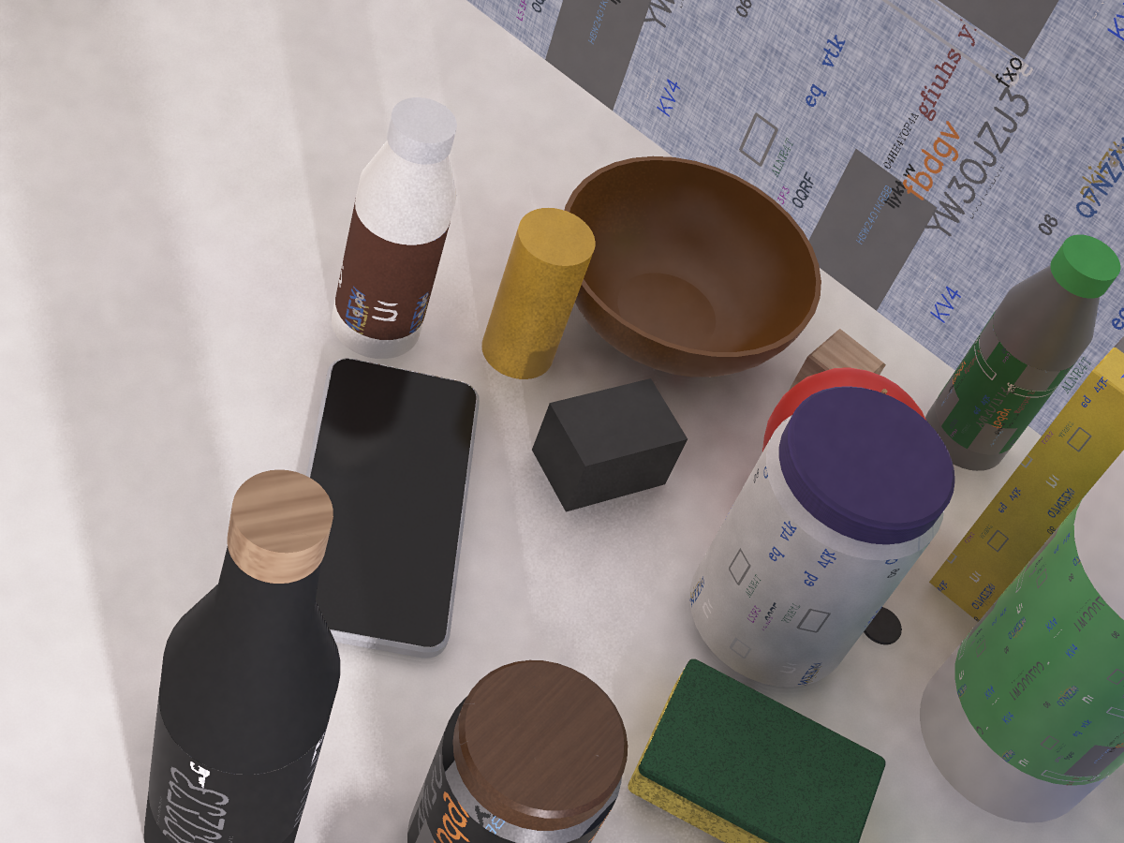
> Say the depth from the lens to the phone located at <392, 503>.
About 77.6 centimetres.
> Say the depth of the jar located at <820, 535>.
About 68.4 centimetres.
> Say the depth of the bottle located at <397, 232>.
About 76.8 centimetres.
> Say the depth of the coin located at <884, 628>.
About 80.9 centimetres.
